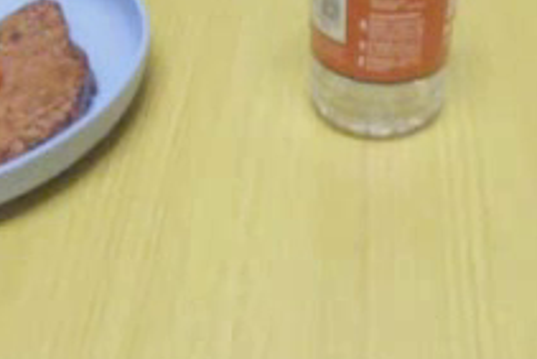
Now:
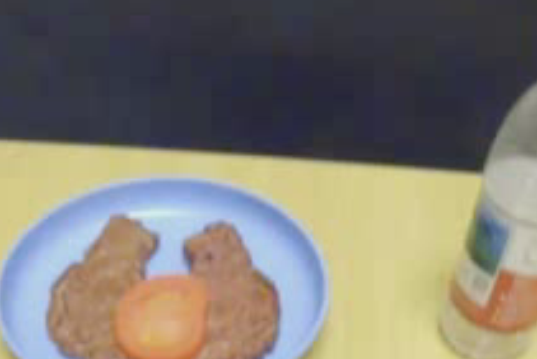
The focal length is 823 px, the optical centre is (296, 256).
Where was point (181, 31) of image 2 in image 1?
out of view
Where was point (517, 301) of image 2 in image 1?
[389, 30]
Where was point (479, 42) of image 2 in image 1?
out of view
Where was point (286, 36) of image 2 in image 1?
out of view
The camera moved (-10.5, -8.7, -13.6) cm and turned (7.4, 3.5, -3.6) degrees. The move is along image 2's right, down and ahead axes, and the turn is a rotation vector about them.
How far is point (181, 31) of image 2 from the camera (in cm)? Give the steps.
Match in image 1: out of view, so can't triangulate
Estimated depth ≈ 70.1 cm
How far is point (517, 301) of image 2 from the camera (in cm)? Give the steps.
Match in image 1: (389, 30)
Lens distortion: too large to triangulate
Estimated depth ≈ 46.1 cm
